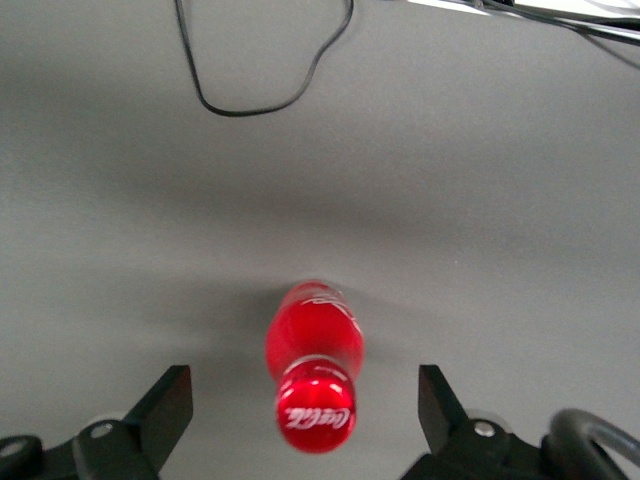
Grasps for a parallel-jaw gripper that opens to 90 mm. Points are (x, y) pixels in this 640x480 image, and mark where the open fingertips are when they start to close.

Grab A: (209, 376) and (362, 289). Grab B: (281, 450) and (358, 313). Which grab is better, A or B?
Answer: B

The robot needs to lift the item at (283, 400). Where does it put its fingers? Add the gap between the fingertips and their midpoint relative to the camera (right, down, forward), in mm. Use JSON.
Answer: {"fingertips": [[251, 387], [373, 373]], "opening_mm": 48, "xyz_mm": [-4, 55, 150]}

